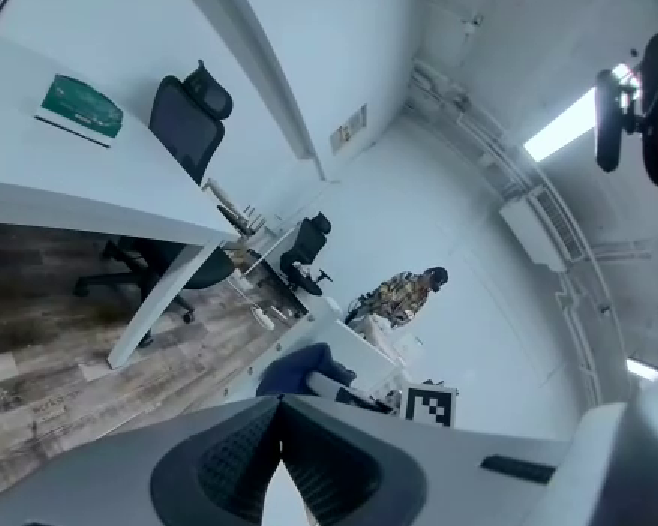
**Question:** Of the two, the spot at (382,215) and the spot at (246,294), which one is farther back?
**Answer:** spot at (382,215)

**Question:** From the camera, how far is the spot at (188,459) (centimeters)? Leave out the unit.
**Answer:** 5

**Question:** Depth ordering question: the spot at (191,194) in front of the spot at (287,230) relative to the camera? Answer yes or no.
**Answer:** yes

**Question:** Please report the distance between the lens and the spot at (411,267). (Unit: centimeters) Leave out the unit.
**Answer:** 283

**Question:** The spot at (312,162) is how far from the camera (centimeters)? Leave out the unit.
**Answer:** 248

**Question:** How far from the spot at (191,194) is the spot at (411,267) (centimeters)? Leave out the unit.
**Answer:** 271

**Question:** How far is the spot at (382,215) to the spot at (287,230) (centimeters)? Leave out the unit.
**Answer:** 124

